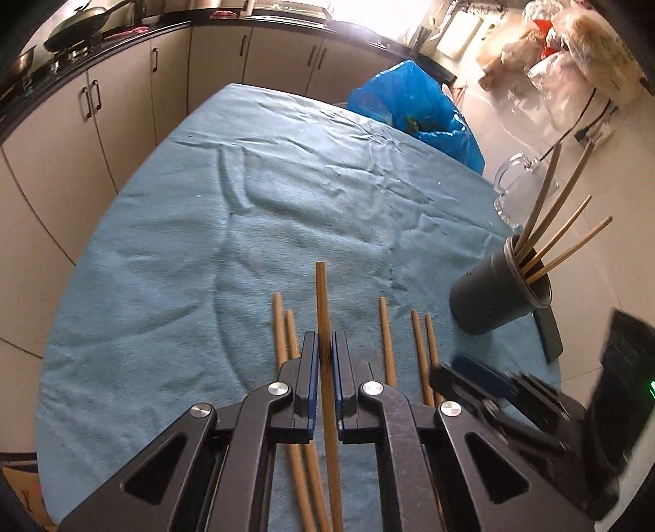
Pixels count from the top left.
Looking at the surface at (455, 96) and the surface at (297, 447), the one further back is the surface at (455, 96).
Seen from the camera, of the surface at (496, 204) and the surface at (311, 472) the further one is the surface at (496, 204).
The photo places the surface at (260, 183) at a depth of 0.26 meters.
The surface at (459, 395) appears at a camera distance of 0.12 meters.
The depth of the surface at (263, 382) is 0.17 meters.
